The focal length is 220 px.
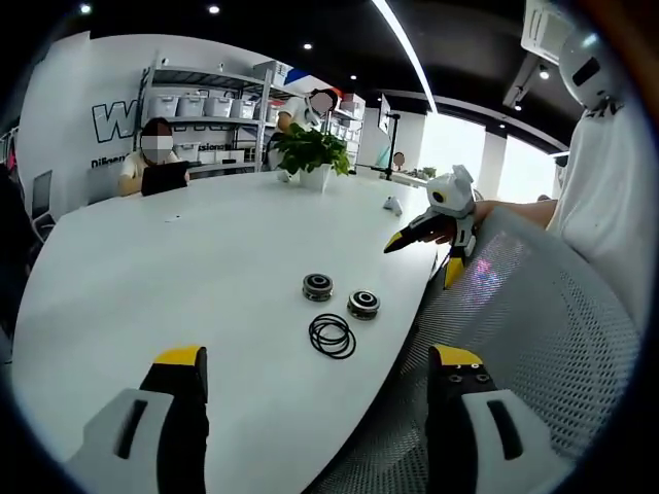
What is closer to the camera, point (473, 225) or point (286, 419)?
point (286, 419)

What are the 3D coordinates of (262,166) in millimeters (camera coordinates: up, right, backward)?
(1070, -805, -2552)

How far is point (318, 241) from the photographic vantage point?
0.46 meters

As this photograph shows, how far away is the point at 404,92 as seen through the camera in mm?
3993

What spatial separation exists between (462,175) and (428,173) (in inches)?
179.96

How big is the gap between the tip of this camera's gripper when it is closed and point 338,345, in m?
0.12

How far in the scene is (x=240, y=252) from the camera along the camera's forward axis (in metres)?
0.37

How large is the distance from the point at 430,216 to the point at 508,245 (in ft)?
0.53

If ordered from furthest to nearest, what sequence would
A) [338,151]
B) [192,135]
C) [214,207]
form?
[192,135]
[338,151]
[214,207]

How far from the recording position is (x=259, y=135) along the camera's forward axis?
2351 millimetres

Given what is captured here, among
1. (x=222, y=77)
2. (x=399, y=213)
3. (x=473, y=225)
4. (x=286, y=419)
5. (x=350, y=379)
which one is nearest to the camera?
(x=286, y=419)

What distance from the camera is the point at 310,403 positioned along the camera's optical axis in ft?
0.50

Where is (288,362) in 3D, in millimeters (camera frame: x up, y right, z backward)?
(-111, -36, -192)

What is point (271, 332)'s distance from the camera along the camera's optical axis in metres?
0.22

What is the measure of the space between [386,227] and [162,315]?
1.888 feet

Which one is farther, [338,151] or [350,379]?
[338,151]

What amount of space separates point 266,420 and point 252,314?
13.4 cm

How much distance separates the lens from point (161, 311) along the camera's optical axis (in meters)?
0.21

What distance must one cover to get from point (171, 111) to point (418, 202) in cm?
225.8

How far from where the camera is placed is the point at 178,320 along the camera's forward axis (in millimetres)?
205

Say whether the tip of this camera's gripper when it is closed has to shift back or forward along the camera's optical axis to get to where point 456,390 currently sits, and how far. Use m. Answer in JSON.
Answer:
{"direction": "back", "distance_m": 0.056}

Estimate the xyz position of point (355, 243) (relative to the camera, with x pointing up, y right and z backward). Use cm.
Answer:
(1.5, 6.8, -48.0)

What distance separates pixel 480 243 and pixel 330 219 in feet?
1.31

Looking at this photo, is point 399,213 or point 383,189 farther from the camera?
point 383,189

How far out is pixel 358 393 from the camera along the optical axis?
0.17 m

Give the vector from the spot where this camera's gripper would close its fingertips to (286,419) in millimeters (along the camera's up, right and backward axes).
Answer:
(-81, -35, -21)

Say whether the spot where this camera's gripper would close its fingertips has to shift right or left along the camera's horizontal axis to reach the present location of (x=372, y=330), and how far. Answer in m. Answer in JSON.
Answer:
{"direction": "right", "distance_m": 0.054}
